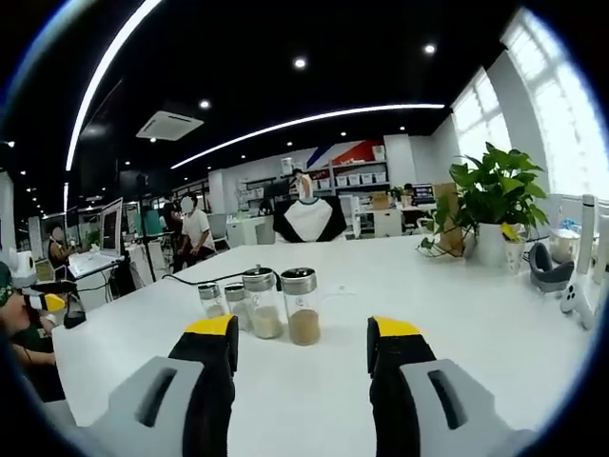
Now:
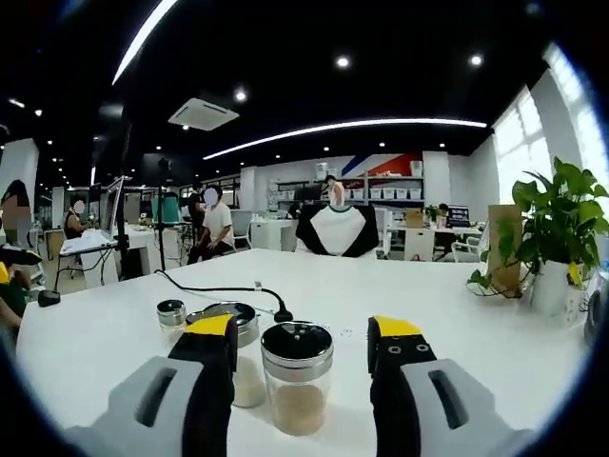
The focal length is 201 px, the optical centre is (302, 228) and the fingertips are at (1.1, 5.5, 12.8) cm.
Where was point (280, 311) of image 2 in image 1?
[278, 283]
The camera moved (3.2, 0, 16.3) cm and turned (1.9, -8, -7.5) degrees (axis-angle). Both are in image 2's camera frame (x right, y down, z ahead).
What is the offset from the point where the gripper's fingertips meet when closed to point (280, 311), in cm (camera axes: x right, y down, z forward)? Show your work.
Match in image 1: (278, 283)
Lens distortion: too large to triangulate
Depth ≈ 35.8 cm
Right of the camera ≈ -4.2 cm
Down from the camera ≈ 15.9 cm
From the fingertips = (right, down, depth) - fingertips = (-4.2, 15.9, 35.8) - (1.1, 5.5, 12.8) = (-5.3, 10.4, 23.0) cm
If I closed now, would that point be between the fingertips? no
